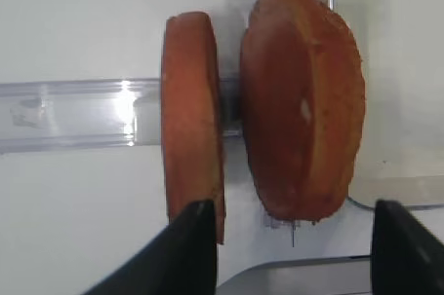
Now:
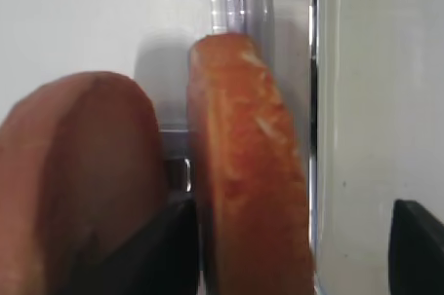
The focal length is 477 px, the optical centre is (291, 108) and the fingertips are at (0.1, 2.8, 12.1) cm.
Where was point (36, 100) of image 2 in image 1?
[183, 17]
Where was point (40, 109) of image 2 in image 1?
[187, 21]
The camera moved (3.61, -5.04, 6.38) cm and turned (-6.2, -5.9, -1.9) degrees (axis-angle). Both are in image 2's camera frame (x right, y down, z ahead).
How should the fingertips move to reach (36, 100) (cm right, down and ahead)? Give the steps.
Match in image 1: (183, 17)
Lens distortion: small
With the camera's turn undone = (183, 17) rotated by (6.2, 5.9, 1.9) degrees = (235, -39)
Disparity in x = 235 − 36 = 199 px
Pixels from centre = 235 − 291 = -56 px
Depth = (focal length × move right − pixels from centre × move ahead) / disparity = (477 × 3.61 − (-56) × 6.38) / 199 = (1721.97 − (-357.28)) / 199 = 2079.25 / 199 = 10.4 cm
Right of the camera = (x − centre x) × depth / focal length = (36 − 291) × 10.4 / 477 = -5.6 cm
Down from the camera = (y − centre y) × depth / focal length = (100 − 108) × 10.4 / 477 = -0.2 cm
Offset = (right, down, depth) − fingertips = (-5.6, -0.2, 10.4) − (0.1, 2.8, 12.1) = (-5.7, -3.0, -1.7) cm
Between the fingers? no
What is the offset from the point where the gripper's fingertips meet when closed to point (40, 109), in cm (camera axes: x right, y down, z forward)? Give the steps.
Match in image 1: (187, 21)
Lens distortion: small
With the camera's turn undone = (187, 21) rotated by (6.2, 5.9, 1.9) degrees = (239, -34)
Disparity in x = 239 − 40 = 199 px
Pixels from centre = 239 − 291 = -52 px
Depth = (focal length × move right − pixels from centre × move ahead) / disparity = (477 × 3.61 − (-52) × 6.38) / 199 = (1721.97 − (-331.76)) / 199 = 2053.73 / 199 = 10.3 cm
Right of the camera = (x − centre x) × depth / focal length = (40 − 291) × 10.3 / 477 = -5.4 cm
Down from the camera = (y − centre y) × depth / focal length = (109 − 108) × 10.3 / 477 = 0.0 cm
Offset = (right, down, depth) − fingertips = (-5.4, 0.0, 10.3) − (0.1, 2.8, 12.1) = (-5.5, -2.8, -1.8) cm
Between the fingers? no
